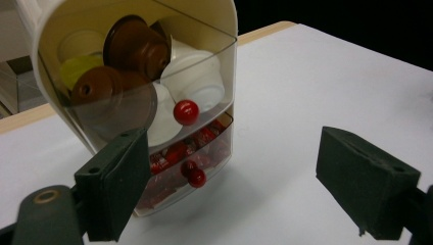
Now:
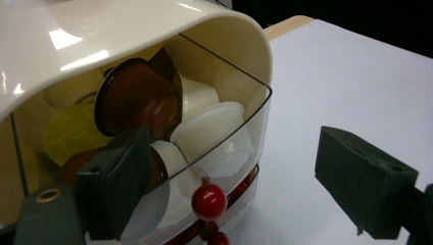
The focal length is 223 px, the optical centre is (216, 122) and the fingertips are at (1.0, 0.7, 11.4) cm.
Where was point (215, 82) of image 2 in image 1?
[197, 44]
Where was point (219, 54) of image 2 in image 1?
[196, 18]
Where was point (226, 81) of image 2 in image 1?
[205, 43]
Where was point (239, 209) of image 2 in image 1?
[217, 161]
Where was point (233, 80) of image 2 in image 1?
[210, 41]
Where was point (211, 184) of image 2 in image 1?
[187, 99]
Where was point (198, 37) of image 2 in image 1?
[184, 8]
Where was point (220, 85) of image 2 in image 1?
[200, 46]
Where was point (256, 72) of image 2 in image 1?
[226, 28]
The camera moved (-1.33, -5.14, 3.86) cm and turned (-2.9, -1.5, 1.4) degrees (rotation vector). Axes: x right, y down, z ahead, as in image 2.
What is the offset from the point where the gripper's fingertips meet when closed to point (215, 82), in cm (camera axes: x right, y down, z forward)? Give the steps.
In image 1: (197, 44)
Lens distortion: small
Corrected for the turn = (197, 44) rotated by (2.9, 1.5, -1.4) degrees = (200, 32)
Shift in y = 32 − 82 = -50 px
Pixels from centre = 32 − 122 = -90 px
Depth = (focal length × move down − pixels from centre × move ahead) / shift = (223 × (-5.14) − (-90) × 3.86) / (-50) = (-1146.22 − (-347.4)) / (-50) = -798.82 / (-50) = 16.0 cm
Right of the camera = (x − centre x) × depth / focal length = (215 − 216) × 16.0 / 223 = -0.1 cm
Down from the camera = (y − centre y) × depth / focal length = (82 − 122) × 16.0 / 223 = -2.9 cm
From the fingertips = (right, down, depth) − fingertips = (-0.1, -2.9, 16.0) − (1.0, 0.7, 11.4) = (-1.1, -3.6, 4.6) cm
Between the fingers? no
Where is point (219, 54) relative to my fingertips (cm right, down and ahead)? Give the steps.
In image 1: (196, 18)
Lens distortion: small
Corrected for the turn = (196, 18) rotated by (2.9, 1.5, -1.4) degrees = (199, 5)
Shift in y = 5 − 54 = -49 px
Pixels from centre = 5 − 122 = -117 px
Depth = (focal length × move down − pixels from centre × move ahead) / shift = (223 × (-5.14) − (-117) × 3.86) / (-49) = (-1146.22 − (-451.62)) / (-49) = -694.6 / (-49) = 14.2 cm
Right of the camera = (x − centre x) × depth / focal length = (219 − 216) × 14.2 / 223 = 0.2 cm
Down from the camera = (y − centre y) × depth / focal length = (54 − 122) × 14.2 / 223 = -4.3 cm
From the fingertips = (right, down, depth) − fingertips = (0.2, -4.3, 14.2) − (1.0, 0.7, 11.4) = (-0.8, -5.0, 2.8) cm
Between the fingers? no
